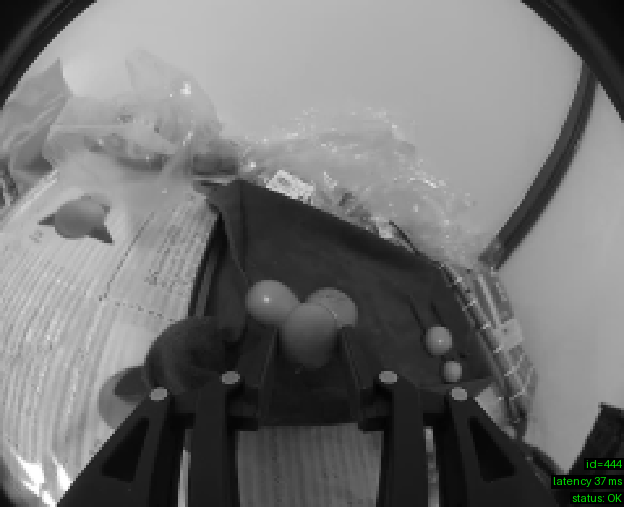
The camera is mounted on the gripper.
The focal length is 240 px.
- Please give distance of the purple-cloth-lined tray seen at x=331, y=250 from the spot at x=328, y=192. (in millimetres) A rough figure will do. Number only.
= 99
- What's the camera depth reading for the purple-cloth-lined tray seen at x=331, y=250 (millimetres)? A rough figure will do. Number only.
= 281
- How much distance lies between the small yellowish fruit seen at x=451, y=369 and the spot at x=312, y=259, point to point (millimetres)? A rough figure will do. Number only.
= 194
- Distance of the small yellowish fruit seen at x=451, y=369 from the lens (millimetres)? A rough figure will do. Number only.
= 205
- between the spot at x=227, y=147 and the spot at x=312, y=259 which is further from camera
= spot at x=227, y=147
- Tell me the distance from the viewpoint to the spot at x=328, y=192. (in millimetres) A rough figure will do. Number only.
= 328
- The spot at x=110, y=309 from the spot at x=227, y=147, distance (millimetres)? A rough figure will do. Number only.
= 277
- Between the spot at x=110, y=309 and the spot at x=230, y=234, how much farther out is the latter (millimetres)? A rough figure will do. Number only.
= 61
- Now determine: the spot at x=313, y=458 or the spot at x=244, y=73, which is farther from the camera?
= spot at x=244, y=73
